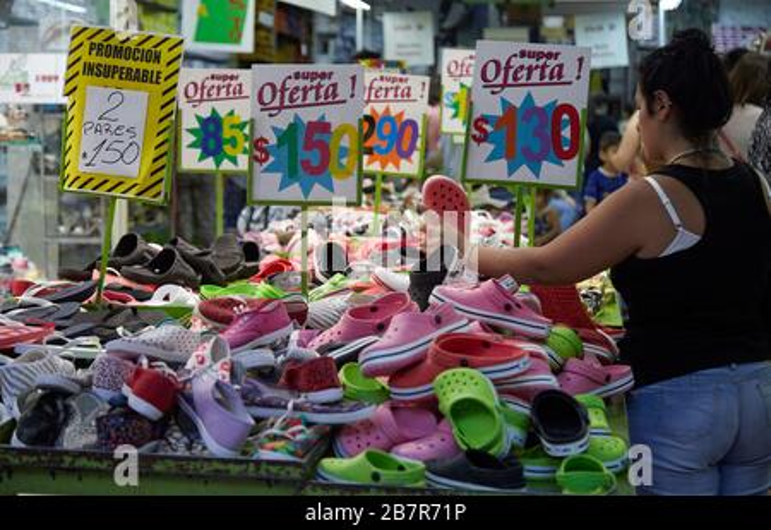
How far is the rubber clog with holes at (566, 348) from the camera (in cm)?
251.2
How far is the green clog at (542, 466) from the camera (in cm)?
198.3
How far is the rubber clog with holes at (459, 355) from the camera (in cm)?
213.7
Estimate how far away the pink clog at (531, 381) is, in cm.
217.2
